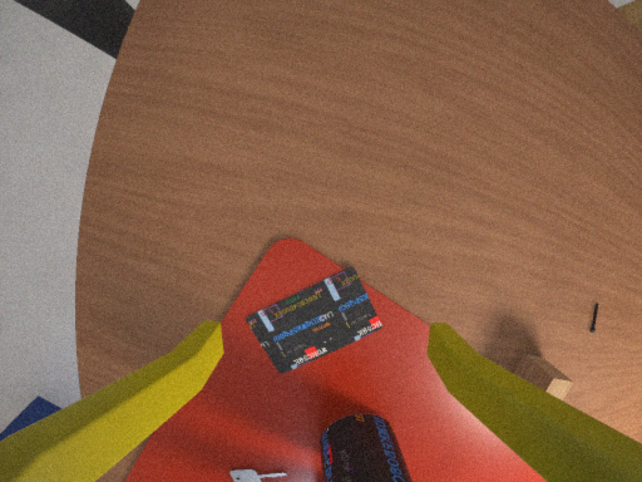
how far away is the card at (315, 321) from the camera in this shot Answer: 23.2 cm
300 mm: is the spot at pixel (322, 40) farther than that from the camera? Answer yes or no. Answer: no
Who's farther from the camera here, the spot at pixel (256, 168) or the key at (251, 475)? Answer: the key at (251, 475)
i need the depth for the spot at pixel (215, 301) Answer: 22.8 cm
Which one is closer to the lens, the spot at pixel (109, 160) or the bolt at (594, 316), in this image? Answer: the spot at pixel (109, 160)
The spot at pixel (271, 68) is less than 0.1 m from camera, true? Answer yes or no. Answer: no
